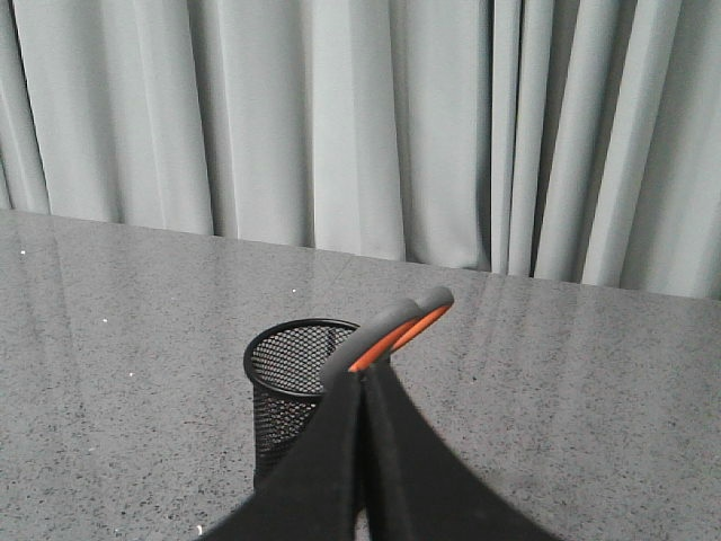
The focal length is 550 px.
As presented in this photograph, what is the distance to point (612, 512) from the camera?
0.359 metres

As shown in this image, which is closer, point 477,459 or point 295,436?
point 295,436

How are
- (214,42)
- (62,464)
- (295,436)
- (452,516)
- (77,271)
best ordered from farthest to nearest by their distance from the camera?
(214,42), (77,271), (62,464), (295,436), (452,516)

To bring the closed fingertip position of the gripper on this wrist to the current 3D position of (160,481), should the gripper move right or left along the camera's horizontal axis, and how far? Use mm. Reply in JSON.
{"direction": "left", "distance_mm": 135}

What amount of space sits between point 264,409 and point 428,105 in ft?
1.647

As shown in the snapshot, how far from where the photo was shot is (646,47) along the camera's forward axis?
2.030ft

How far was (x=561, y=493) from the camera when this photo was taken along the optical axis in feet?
1.221

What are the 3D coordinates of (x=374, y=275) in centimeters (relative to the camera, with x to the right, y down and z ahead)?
(1.2, 2.1, 69.3)

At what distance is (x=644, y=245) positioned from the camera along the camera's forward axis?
725 mm

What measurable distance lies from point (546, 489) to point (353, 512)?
356 mm

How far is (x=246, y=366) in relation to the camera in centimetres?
32.8

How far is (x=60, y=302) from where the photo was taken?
0.594 m

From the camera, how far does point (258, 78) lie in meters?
0.705

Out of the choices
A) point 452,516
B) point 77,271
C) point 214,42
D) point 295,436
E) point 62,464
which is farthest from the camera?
point 214,42

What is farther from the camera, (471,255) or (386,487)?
(471,255)

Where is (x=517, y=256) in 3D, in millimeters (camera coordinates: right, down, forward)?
(204, -3, 737)

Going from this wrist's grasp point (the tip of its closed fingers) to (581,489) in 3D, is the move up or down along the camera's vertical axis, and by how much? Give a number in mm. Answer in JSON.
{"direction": "down", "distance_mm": 124}

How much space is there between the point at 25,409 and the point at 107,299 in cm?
19.1

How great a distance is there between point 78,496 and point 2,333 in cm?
25.4

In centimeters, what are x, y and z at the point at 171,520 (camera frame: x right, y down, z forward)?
(-11.7, 15.9, 33.8)

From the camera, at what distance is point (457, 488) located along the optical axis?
0.230 ft

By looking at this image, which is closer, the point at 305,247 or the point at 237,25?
the point at 237,25

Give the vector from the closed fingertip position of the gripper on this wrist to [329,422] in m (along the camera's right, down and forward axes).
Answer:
(-0.006, -0.006, -0.028)

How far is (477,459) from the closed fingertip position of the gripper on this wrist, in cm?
31.4

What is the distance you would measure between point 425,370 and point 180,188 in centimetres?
46.5

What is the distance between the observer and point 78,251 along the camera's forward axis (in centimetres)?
72.4

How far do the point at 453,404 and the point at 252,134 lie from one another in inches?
17.76
